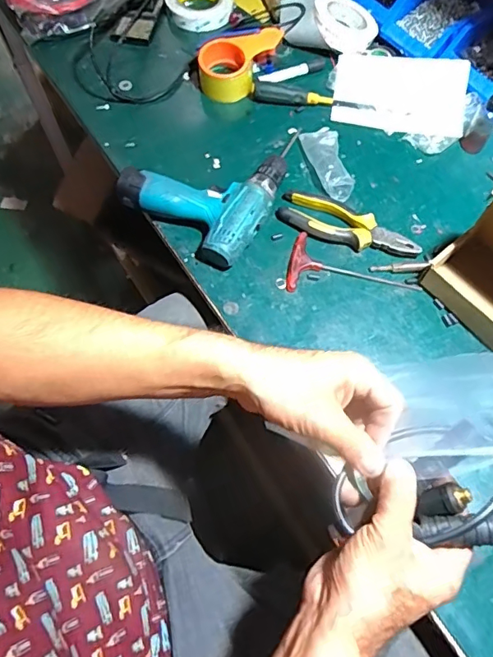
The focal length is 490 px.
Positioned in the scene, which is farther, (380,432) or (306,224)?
(306,224)

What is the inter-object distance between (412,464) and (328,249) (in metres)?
0.36

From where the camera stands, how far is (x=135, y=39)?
80.4 cm

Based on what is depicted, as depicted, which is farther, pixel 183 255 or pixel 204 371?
pixel 183 255

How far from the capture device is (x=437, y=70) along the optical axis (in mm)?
755

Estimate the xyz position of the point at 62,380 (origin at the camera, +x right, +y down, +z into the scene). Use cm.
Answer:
(-14.0, 3.6, 39.0)

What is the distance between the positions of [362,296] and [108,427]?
35.7 cm

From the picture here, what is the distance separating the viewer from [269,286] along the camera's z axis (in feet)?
2.11

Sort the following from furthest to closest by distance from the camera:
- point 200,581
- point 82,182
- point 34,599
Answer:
point 82,182 → point 200,581 → point 34,599

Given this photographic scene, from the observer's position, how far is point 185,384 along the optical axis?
15.48 inches

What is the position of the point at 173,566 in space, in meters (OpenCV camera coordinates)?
(-0.069, 0.225, 0.510)

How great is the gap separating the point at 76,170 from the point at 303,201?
1.987 feet

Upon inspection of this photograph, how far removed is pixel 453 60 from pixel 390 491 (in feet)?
2.35

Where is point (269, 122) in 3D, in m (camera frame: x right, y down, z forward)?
(0.038, -0.338, 0.761)

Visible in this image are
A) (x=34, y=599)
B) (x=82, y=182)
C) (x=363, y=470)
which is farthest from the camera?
(x=82, y=182)

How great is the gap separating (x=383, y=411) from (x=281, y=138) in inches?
20.00

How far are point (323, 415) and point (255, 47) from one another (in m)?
0.65

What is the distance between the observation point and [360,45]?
793 millimetres

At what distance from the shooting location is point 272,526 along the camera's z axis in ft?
3.25

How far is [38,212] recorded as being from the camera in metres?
1.53

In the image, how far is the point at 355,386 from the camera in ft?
1.28

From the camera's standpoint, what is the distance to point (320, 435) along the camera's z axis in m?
0.39

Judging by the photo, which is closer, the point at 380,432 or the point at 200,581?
the point at 380,432
